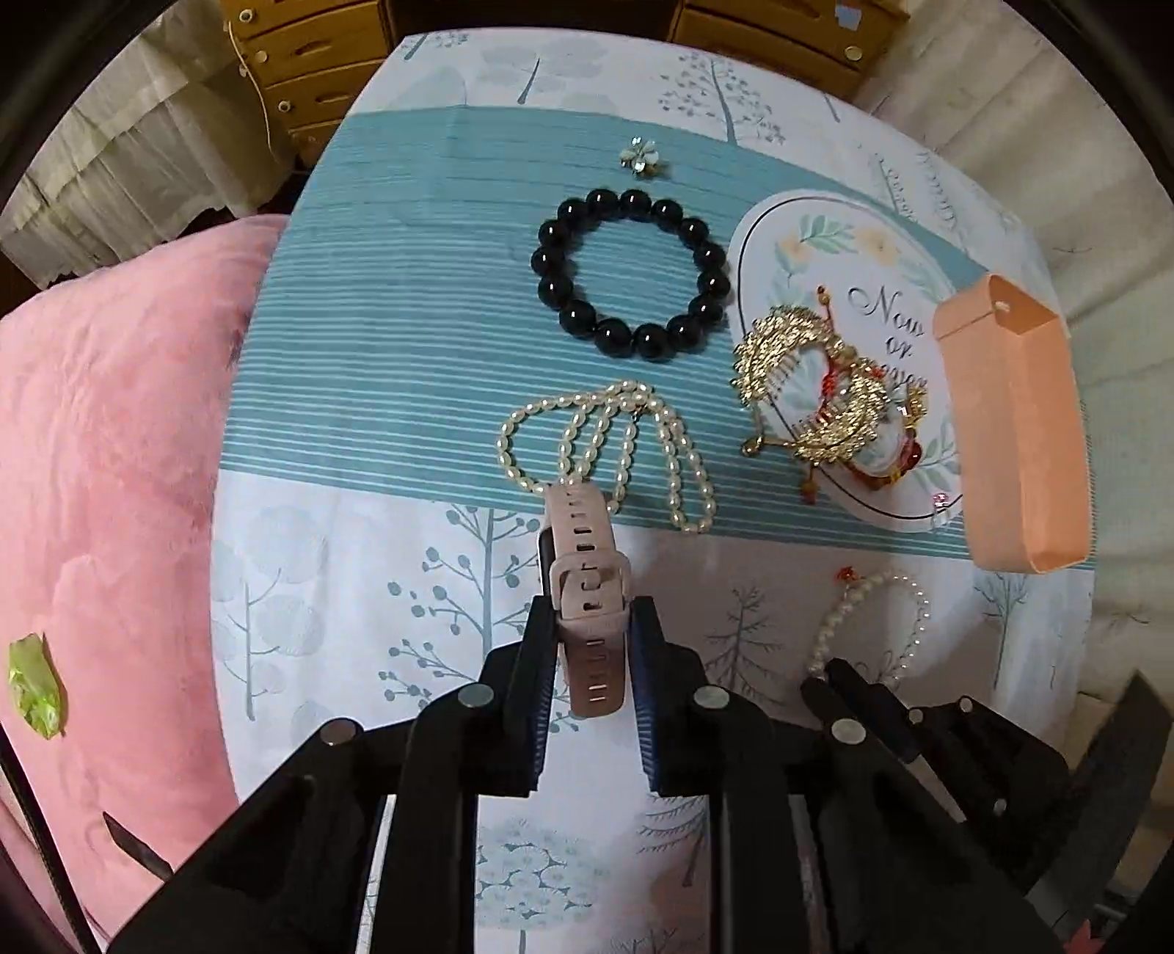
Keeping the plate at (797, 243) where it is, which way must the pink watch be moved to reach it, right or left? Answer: right
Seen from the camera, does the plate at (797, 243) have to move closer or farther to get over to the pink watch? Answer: closer
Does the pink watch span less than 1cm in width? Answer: no
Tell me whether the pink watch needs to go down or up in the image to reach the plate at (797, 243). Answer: up
